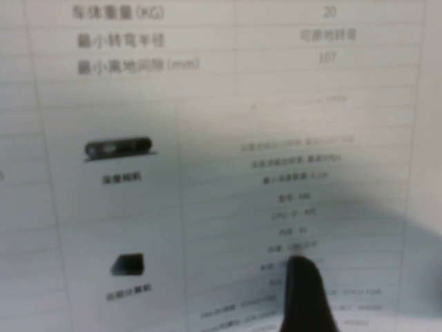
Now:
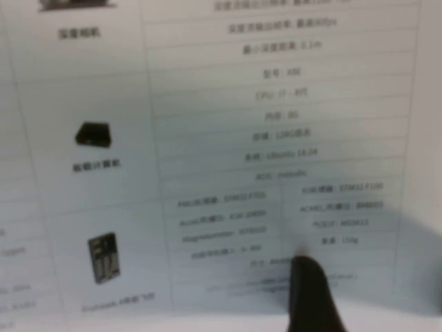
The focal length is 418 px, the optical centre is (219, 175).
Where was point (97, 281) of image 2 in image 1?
out of view
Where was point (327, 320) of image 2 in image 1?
on the gripper
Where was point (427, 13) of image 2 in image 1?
out of view
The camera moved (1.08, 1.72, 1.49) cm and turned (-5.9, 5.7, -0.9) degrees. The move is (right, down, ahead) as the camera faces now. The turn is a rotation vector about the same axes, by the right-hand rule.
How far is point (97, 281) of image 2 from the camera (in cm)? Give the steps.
Match in image 1: out of view, so can't triangulate
Estimated depth ≈ 12.3 cm
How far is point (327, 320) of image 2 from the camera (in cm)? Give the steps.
Match in image 1: it moves with the camera, so can't triangulate
Estimated depth ≈ 8.3 cm
